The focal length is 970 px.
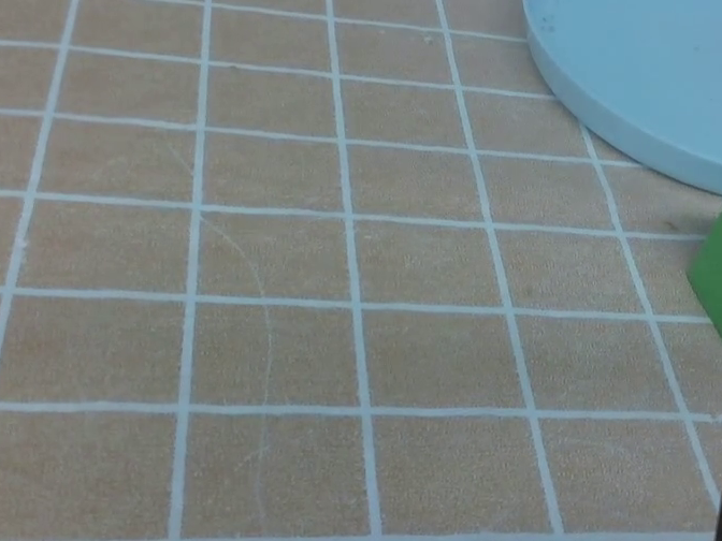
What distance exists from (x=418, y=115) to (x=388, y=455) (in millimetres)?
152

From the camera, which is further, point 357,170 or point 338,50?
point 338,50

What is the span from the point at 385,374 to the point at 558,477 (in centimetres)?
5.4

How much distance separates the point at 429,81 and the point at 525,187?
0.216 feet

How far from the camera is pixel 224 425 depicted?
0.807 feet

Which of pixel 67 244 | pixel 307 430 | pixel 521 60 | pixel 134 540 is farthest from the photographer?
pixel 521 60

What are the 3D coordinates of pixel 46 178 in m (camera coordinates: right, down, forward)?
(-0.094, -0.027, 0.301)

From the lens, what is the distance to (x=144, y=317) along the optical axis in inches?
10.54

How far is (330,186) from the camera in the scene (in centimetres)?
32.0

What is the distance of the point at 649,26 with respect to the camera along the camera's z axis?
42.6 centimetres

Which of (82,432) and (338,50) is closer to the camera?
(82,432)

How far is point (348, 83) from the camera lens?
0.36 m

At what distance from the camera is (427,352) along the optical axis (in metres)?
0.27

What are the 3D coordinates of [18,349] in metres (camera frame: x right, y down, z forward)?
(-0.087, 0.020, 0.254)

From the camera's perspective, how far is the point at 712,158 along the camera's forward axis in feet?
1.11

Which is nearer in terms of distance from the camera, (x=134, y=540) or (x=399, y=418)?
(x=134, y=540)

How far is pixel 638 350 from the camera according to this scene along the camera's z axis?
0.941 feet

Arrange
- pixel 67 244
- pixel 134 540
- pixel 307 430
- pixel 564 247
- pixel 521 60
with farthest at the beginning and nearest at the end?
pixel 521 60
pixel 564 247
pixel 67 244
pixel 307 430
pixel 134 540

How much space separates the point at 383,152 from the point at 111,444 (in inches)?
5.78

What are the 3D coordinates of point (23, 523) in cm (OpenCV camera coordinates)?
(-7.5, 5.6, 22.0)

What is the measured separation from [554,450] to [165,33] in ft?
0.70

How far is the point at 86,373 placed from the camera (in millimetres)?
251

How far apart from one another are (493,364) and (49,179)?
5.69 inches
